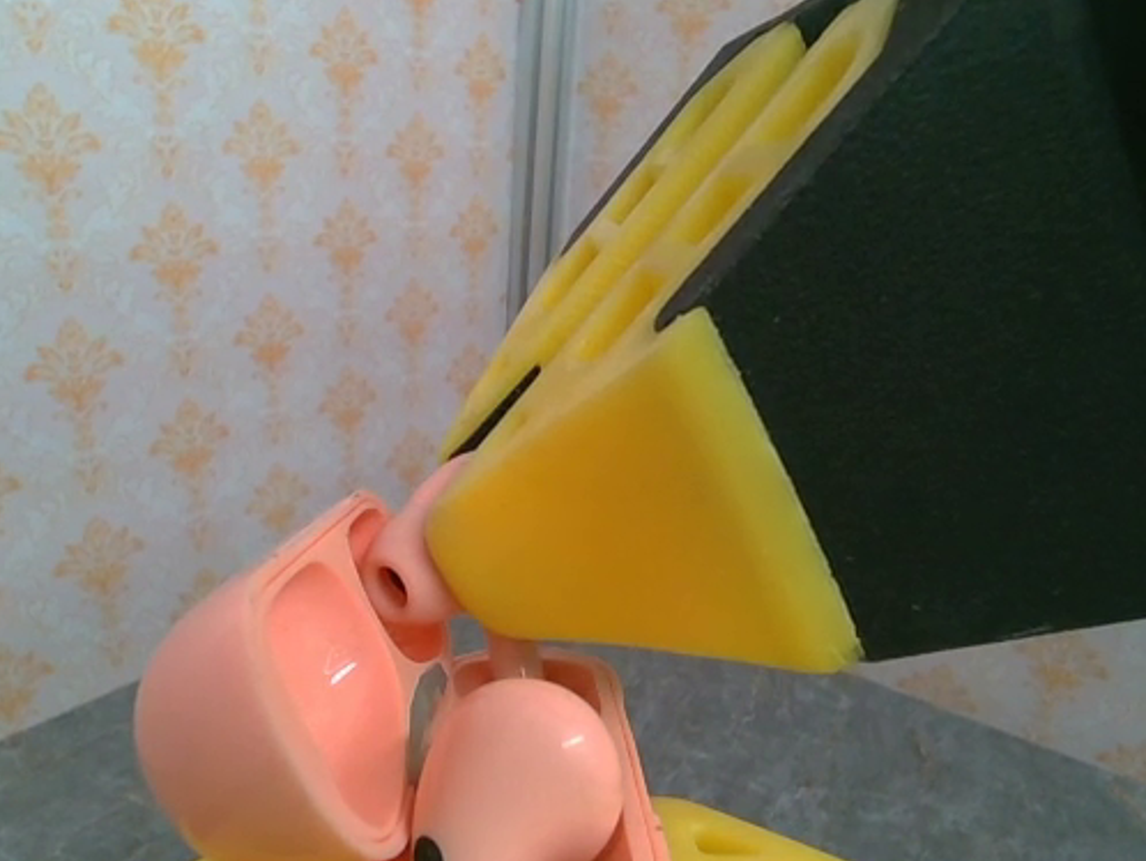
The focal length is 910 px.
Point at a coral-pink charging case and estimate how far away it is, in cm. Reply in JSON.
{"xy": [277, 691], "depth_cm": 5.3}
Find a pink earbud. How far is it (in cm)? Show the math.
Location: (516, 809)
Edge pixels: (415, 798), (622, 798)
Size in pixels = 622 - 415 = 207 px
True size: about 1.4 cm
Depth = focal length * true size / size in pixels = 910 * 1.4 / 207 = 6.2 cm
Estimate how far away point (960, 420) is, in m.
0.070
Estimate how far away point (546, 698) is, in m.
0.064
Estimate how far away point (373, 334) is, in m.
0.716
